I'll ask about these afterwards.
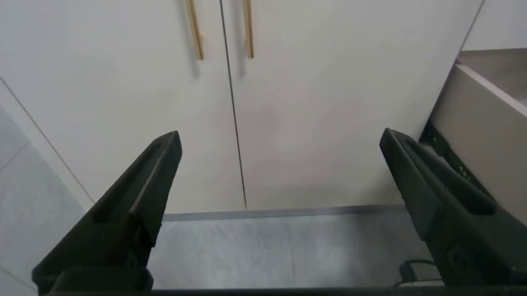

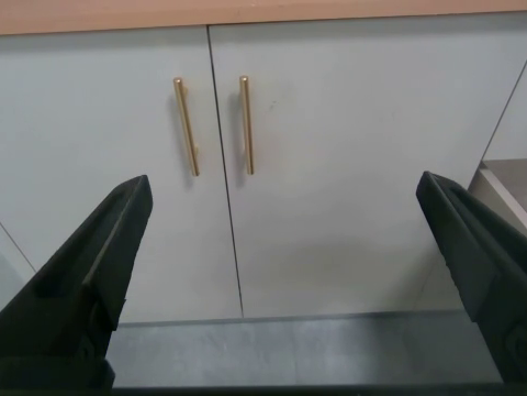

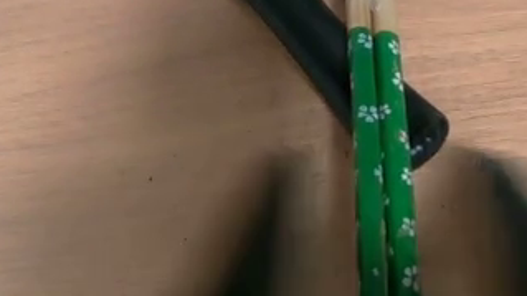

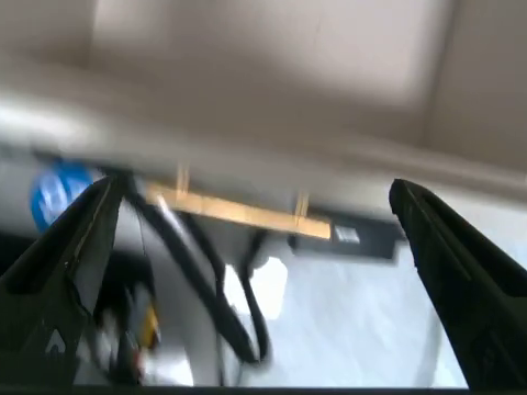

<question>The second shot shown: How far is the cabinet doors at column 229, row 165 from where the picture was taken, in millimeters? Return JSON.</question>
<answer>{"answer_mm": 531}</answer>
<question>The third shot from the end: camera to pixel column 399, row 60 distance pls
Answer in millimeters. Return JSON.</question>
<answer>{"answer_mm": 439}</answer>
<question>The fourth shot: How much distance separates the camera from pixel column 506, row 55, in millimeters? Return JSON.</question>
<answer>{"answer_mm": 259}</answer>
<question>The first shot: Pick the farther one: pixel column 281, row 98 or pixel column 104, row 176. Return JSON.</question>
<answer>{"answer": "pixel column 104, row 176"}</answer>
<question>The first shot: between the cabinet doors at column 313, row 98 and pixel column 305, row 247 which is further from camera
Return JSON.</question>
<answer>{"answer": "pixel column 305, row 247"}</answer>
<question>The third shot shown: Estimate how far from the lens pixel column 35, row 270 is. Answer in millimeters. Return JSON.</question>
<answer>{"answer_mm": 159}</answer>
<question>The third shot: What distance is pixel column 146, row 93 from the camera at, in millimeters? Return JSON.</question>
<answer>{"answer_mm": 181}</answer>
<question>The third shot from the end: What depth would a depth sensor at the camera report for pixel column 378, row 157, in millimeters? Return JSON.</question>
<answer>{"answer_mm": 541}</answer>
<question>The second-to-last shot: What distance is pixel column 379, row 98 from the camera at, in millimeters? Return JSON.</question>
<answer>{"answer_mm": 136}</answer>
